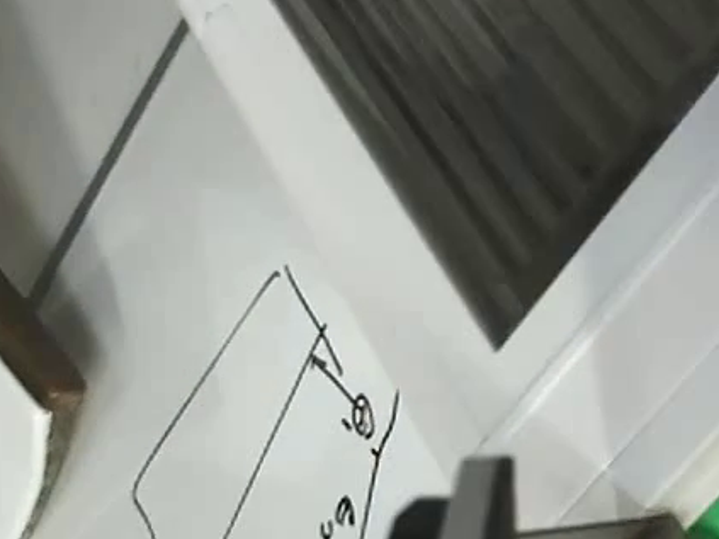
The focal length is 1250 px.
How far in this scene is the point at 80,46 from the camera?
129.9cm

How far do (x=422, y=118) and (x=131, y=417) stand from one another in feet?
2.79

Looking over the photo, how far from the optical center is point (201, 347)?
3.586 feet

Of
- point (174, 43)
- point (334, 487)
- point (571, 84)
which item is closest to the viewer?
point (571, 84)

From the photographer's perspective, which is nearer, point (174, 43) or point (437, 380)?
point (437, 380)

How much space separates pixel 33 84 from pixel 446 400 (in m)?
1.12

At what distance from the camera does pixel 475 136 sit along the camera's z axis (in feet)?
1.14

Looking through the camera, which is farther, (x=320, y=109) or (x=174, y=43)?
(x=174, y=43)

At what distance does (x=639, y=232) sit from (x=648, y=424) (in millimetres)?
44

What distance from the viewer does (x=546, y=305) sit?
11.80 inches

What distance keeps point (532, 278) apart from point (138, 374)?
2.928 ft

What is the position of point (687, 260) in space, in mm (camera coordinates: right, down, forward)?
(72, -2, 268)

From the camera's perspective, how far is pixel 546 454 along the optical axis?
11.42 inches

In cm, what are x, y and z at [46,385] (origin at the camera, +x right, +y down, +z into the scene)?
(-25.7, 10.0, 112.7)

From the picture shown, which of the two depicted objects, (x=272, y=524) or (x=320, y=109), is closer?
(x=320, y=109)

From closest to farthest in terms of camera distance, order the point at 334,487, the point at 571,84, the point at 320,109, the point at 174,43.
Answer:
the point at 571,84 → the point at 320,109 → the point at 334,487 → the point at 174,43

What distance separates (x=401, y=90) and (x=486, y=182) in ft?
0.17

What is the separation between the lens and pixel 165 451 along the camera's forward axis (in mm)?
1119

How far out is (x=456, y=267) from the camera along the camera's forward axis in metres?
0.33

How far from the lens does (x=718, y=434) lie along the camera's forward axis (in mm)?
257

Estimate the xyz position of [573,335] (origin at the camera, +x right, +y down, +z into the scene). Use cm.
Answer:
(5.0, 1.5, 29.0)

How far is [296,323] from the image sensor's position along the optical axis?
0.99 metres
